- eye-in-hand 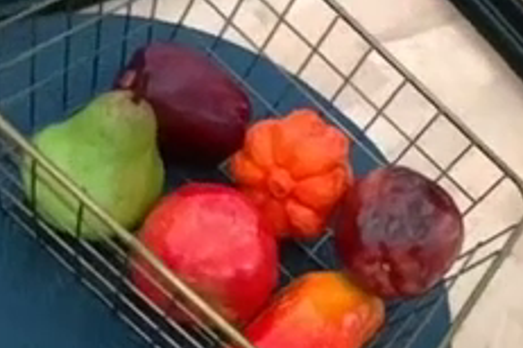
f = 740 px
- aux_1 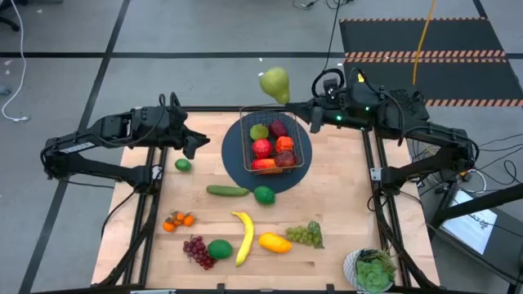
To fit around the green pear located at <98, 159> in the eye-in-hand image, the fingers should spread 75 mm.
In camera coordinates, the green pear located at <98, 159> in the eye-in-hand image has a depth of 382 mm.
